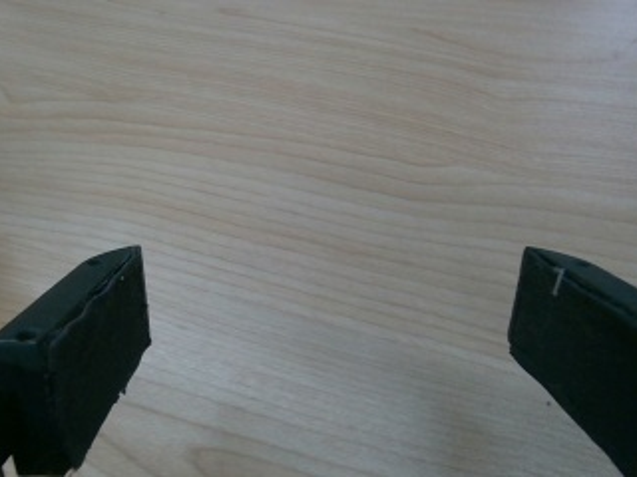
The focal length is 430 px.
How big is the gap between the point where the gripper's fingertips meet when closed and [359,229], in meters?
0.05

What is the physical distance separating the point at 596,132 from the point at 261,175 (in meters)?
0.14

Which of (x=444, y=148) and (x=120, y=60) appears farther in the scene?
(x=120, y=60)

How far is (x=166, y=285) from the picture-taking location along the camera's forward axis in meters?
0.15

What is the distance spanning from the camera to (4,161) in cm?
19.0

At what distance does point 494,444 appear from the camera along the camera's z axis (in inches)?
4.68

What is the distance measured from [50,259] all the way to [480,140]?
0.18 metres

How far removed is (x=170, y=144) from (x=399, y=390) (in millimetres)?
141

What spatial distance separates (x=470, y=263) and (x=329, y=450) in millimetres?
77

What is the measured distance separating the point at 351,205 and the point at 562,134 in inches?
3.72

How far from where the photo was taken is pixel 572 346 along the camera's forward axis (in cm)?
7.9

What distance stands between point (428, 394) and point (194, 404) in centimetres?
6.9

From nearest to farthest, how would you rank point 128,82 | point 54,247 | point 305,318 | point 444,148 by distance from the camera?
point 305,318, point 54,247, point 444,148, point 128,82

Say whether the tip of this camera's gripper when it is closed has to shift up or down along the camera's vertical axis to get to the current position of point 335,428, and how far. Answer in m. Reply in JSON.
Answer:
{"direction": "down", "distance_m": 0.047}

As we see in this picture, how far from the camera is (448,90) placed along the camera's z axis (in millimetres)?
204

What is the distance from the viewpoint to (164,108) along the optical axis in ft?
0.68

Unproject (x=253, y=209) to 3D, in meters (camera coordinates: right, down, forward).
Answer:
(-0.025, -0.011, 0.168)

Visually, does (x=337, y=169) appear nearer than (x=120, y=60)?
Yes

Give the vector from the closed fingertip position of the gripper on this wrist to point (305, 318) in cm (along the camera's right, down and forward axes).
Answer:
(-0.6, 2.0, 2.9)

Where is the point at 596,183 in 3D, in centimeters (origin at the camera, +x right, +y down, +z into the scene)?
(10.4, -2.1, 16.9)

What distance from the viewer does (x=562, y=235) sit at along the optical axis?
15.6cm

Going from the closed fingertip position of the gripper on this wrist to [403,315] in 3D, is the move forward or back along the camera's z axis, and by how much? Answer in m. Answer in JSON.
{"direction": "forward", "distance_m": 0.028}

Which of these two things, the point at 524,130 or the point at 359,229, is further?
the point at 524,130

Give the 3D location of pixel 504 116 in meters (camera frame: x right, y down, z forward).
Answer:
(0.080, -0.053, 0.191)

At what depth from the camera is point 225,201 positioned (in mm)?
171

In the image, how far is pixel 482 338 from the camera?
0.445 ft

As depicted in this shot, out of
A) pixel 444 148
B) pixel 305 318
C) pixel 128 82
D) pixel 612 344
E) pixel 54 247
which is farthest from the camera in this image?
pixel 128 82
